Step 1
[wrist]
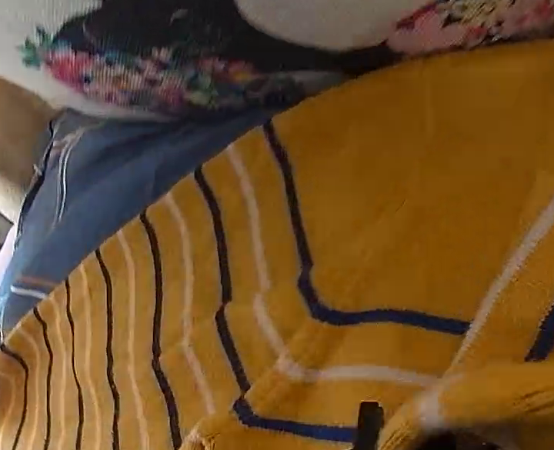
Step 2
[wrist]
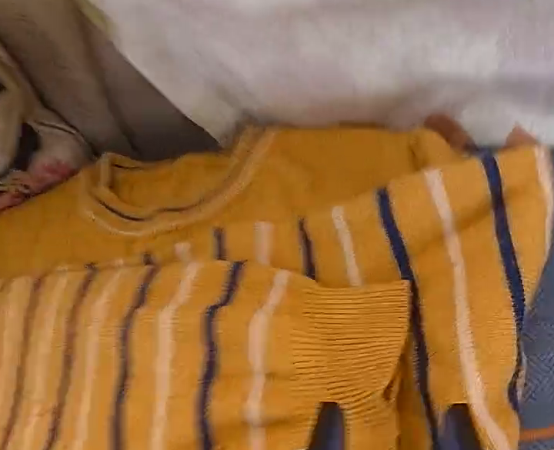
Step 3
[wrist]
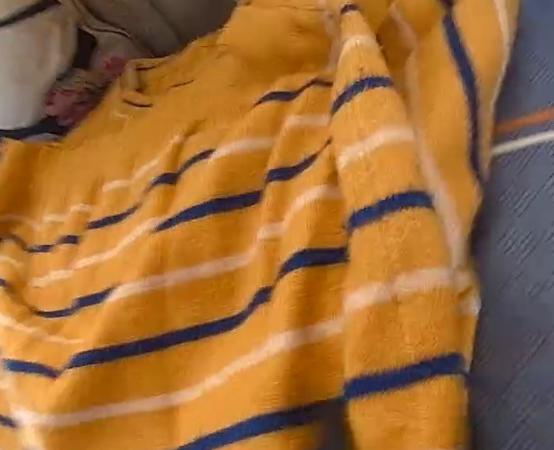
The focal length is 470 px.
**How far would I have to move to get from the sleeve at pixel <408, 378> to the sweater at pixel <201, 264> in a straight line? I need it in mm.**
100 millimeters

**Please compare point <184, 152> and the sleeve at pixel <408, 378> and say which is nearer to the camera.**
the sleeve at pixel <408, 378>

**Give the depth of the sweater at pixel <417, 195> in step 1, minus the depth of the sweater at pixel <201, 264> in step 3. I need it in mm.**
-24 millimeters

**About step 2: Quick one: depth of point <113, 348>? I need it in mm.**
195 millimeters

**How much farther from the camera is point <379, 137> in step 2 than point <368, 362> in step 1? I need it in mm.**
88 millimeters

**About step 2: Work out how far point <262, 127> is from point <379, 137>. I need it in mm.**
75 millimeters

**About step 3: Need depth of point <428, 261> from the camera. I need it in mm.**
108 millimeters

